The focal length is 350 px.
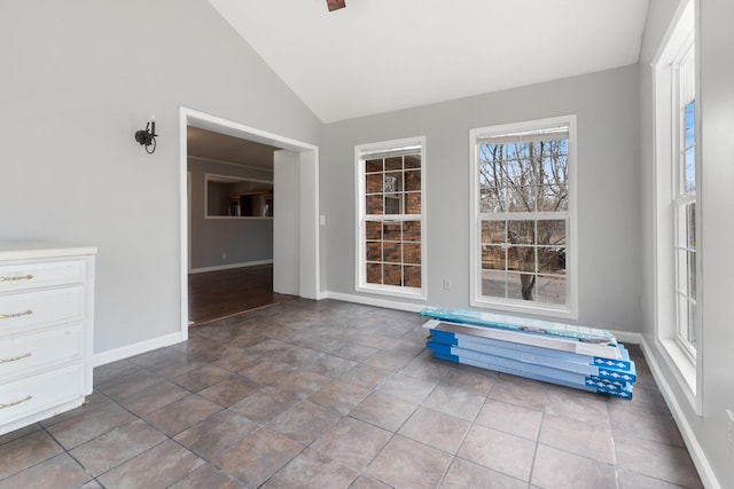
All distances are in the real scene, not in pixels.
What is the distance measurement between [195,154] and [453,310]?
6520mm

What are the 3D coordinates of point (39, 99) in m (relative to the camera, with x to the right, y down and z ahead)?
(-2.17, -0.97, 2.31)

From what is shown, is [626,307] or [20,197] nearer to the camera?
[20,197]

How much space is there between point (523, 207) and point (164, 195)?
11.2ft

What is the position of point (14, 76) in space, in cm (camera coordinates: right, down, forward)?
(-223, -107, 221)

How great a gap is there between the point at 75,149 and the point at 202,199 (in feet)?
17.9

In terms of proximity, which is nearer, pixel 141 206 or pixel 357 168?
pixel 141 206

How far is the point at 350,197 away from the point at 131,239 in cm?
257

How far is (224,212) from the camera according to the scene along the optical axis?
372 inches

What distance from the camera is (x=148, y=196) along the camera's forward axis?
2924 millimetres

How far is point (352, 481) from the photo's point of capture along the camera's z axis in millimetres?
1452

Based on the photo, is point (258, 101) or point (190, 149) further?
point (190, 149)

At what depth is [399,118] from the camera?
13.9 feet

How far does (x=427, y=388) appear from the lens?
90.0 inches

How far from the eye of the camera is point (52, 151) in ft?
7.79

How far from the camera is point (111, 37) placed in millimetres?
2668

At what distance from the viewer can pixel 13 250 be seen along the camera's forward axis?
1.78 metres

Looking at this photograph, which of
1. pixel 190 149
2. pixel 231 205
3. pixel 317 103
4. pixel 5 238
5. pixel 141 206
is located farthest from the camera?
pixel 231 205

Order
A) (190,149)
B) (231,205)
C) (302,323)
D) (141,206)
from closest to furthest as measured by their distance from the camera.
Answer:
(141,206) < (302,323) < (190,149) < (231,205)

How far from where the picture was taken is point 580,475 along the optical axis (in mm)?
1485

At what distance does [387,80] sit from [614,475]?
379 cm

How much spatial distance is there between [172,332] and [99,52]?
2.30 meters

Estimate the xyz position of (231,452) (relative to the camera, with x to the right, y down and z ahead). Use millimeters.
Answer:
(-638, 980, 1636)
